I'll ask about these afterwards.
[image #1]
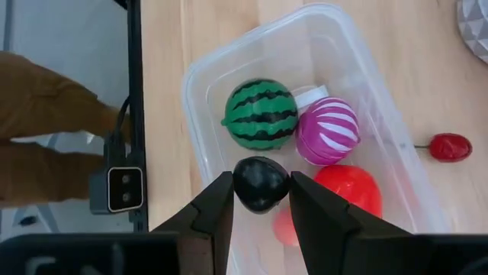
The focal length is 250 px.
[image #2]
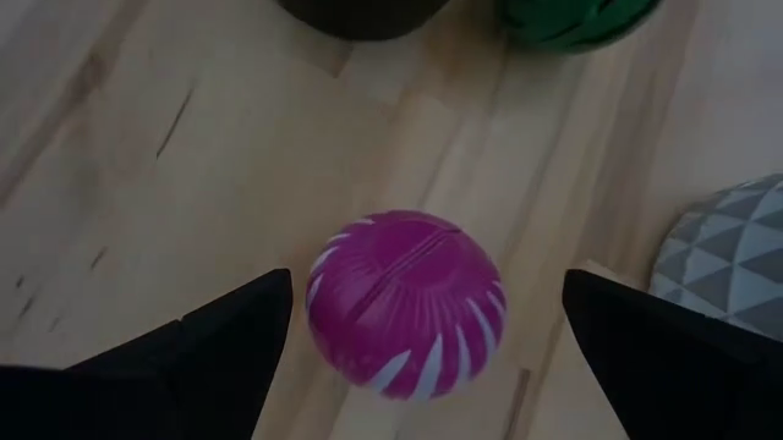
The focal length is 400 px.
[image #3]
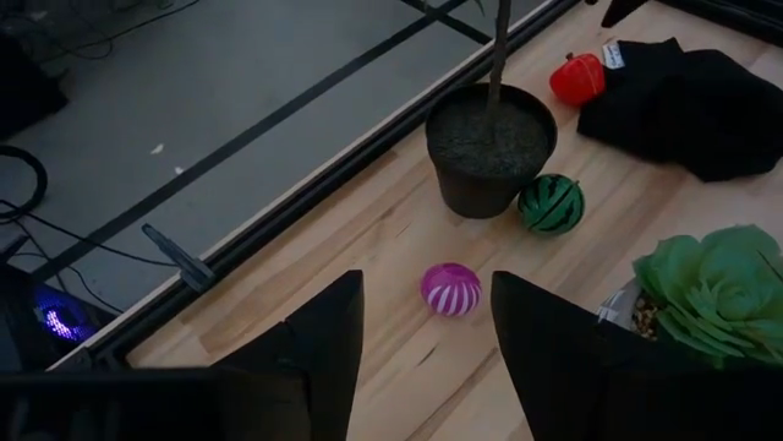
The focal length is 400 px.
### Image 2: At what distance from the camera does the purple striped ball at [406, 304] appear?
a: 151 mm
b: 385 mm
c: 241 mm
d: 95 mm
d

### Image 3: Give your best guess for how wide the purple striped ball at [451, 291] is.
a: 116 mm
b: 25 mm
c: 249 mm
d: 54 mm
d

